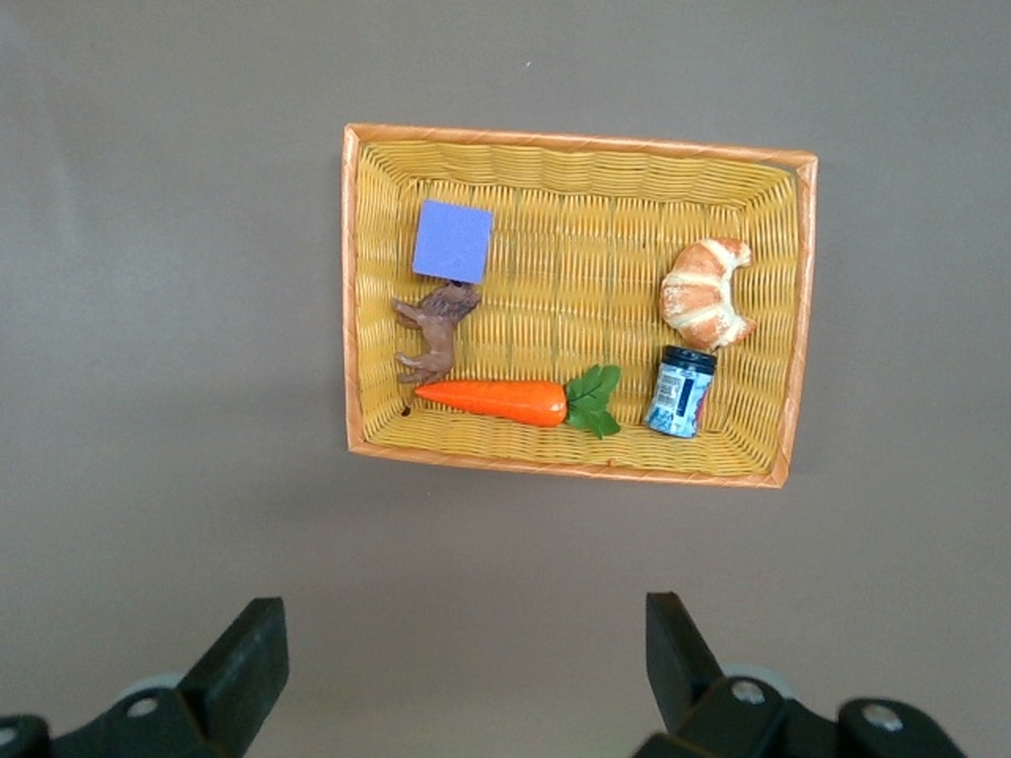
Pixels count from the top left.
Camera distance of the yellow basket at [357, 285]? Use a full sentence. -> From the viewpoint of this photo, the yellow basket at [357, 285] is 523 mm away.
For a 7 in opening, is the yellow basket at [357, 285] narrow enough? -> No.
